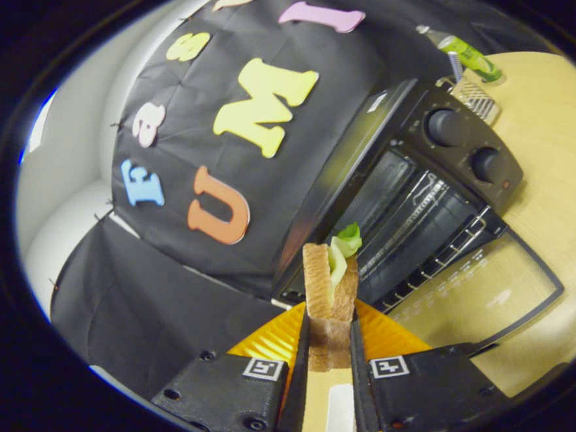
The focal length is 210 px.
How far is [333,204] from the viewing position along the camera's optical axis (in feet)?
0.615

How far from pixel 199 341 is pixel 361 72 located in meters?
1.296

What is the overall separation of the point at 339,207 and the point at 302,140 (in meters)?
0.524

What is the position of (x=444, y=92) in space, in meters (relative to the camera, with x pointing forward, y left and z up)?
(0.104, -0.113, 0.114)

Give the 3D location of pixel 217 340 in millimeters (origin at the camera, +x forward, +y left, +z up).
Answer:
(756, 343, -612)

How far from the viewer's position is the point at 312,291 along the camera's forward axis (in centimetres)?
12.1

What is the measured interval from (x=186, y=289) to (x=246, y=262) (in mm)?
363

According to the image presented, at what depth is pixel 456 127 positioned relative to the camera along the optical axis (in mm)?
108

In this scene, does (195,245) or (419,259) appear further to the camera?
(195,245)

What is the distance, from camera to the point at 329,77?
0.522 metres

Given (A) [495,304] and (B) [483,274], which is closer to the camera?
(A) [495,304]

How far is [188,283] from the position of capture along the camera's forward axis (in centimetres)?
94.1

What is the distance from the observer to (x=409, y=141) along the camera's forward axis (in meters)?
0.140

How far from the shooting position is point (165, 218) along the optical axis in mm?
1019

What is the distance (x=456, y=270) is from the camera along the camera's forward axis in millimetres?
192

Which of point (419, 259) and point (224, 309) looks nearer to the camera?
point (419, 259)

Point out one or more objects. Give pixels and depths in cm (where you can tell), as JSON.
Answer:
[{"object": "green bottle", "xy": [467, 53]}, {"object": "sandwich", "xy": [330, 284], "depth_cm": 12.0}, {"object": "black cloth wall", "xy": [200, 254], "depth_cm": 102.6}, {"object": "wire rack", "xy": [428, 235]}, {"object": "wooden table", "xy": [572, 176]}, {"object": "toaster oven", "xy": [415, 196]}]

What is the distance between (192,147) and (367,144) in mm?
852
